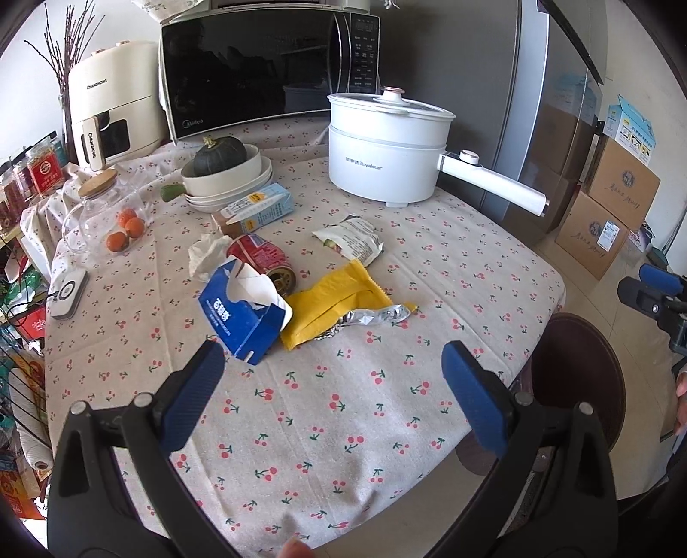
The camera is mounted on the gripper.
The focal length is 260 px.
Tell me if the white electric pot near (x=386, y=145) is up or down from the torn printed packet in this photo. -> Up.
The crumpled white tissue is fixed in place; which horizontal direction should the torn printed packet be shifted to reach it? -> Left.
Determine whether the green squash must move left or right to become horizontally centred in the image. -> Right.
Is the microwave near (x=265, y=73) a place that the torn blue tissue box near (x=244, y=312) reaches by moving closer to the camera or farther from the camera? -> Farther.
From the viewpoint of the camera, is the microwave near (x=265, y=73) to the right or left of the white electric pot near (x=386, y=145)? -> Left.
So to get the torn printed packet to the torn blue tissue box near (x=244, y=312), are we moving it closer to the camera or farther from the camera? -> Closer.
